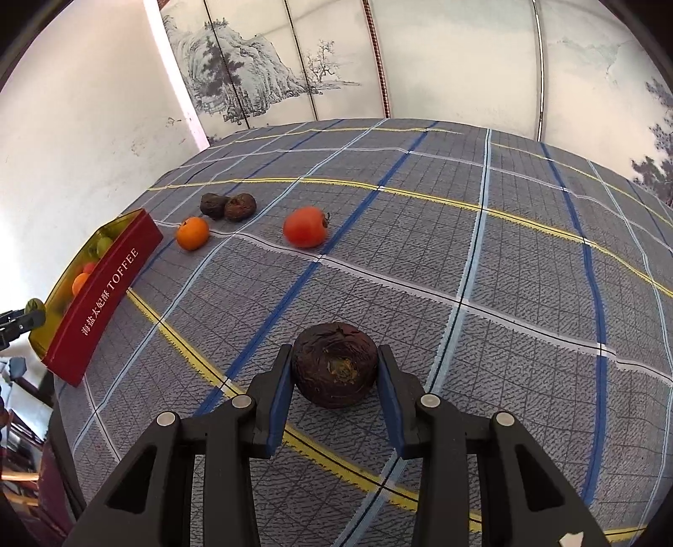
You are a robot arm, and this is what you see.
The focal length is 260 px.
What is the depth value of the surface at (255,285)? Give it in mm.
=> 185 mm
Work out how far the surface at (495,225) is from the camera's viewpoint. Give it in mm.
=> 179 mm
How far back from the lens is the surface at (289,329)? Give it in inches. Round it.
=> 6 in
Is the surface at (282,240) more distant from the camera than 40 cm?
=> No
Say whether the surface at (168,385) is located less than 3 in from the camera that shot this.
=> No
